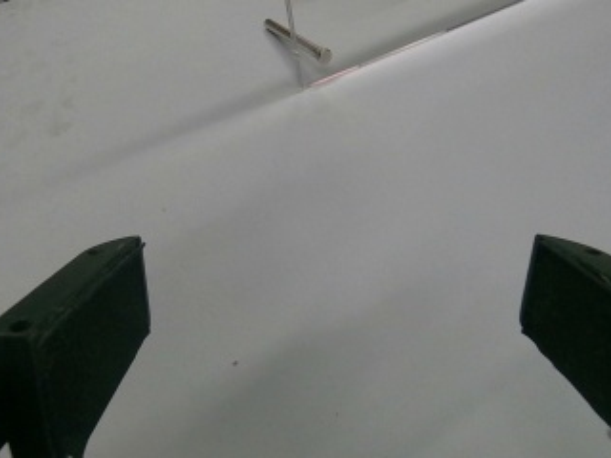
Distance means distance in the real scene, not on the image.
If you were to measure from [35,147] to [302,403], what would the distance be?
18.9cm

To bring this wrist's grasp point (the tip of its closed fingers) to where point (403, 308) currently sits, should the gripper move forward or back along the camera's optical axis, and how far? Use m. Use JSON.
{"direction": "forward", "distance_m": 0.037}

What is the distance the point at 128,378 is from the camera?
0.461 feet

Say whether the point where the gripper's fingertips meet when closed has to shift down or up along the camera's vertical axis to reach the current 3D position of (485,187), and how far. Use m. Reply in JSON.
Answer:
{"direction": "up", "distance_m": 0.025}

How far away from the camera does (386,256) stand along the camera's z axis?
0.164m

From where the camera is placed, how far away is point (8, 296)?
162 mm

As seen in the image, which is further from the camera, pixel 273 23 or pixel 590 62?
pixel 273 23

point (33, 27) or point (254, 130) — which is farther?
point (33, 27)

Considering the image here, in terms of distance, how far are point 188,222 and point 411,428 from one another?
0.117 metres

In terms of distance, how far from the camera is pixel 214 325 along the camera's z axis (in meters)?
0.150

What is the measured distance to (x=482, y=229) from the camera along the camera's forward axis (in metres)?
0.168

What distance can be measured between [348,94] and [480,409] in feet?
0.526

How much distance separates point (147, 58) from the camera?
0.830ft

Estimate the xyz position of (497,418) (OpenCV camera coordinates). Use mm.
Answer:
(59, 58, 129)

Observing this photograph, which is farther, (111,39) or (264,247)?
(111,39)

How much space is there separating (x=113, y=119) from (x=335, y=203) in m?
0.134

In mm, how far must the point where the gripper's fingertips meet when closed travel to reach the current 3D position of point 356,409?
54

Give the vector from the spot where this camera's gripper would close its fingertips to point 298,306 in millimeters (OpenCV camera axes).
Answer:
(-7, 21, 40)

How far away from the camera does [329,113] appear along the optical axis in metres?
0.214

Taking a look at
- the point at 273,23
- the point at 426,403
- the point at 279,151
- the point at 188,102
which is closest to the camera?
the point at 426,403

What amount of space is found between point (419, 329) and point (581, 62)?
183 millimetres

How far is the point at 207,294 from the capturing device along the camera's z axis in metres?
0.158

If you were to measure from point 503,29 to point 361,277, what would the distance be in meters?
0.189

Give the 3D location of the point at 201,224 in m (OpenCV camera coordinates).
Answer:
(-0.045, -0.002, 0.177)

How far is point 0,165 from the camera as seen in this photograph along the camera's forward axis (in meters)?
0.206

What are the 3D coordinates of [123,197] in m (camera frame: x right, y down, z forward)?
(-0.084, -0.015, 0.188)

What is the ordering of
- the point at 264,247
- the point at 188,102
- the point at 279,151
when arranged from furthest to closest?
1. the point at 188,102
2. the point at 279,151
3. the point at 264,247
